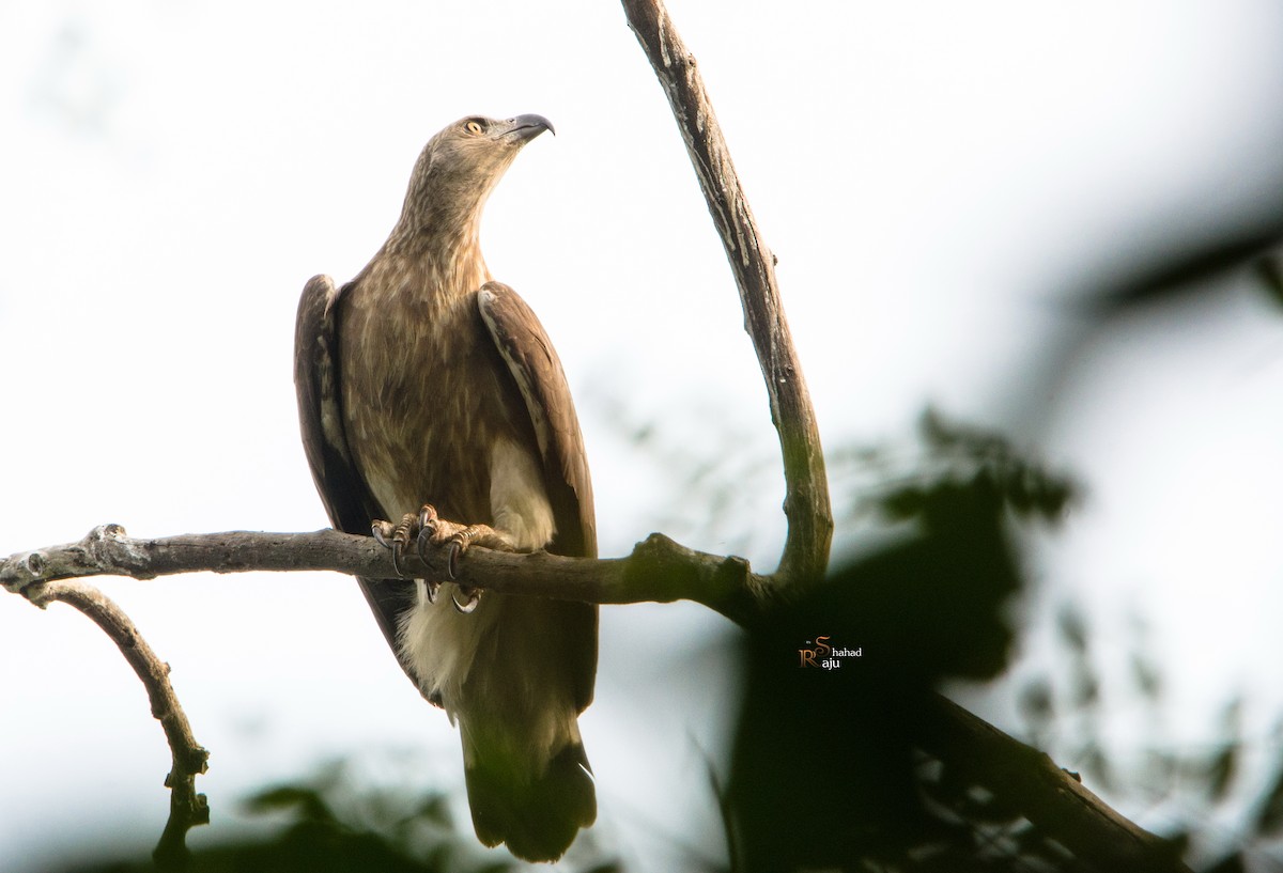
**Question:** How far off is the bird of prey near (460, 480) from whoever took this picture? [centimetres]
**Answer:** About 152 cm.

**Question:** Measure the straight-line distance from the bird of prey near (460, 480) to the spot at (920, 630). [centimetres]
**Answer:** About 91 cm.

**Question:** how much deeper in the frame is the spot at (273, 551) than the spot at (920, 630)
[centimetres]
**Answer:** About 70 cm.

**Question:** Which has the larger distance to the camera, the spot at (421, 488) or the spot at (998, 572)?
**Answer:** The spot at (421, 488).

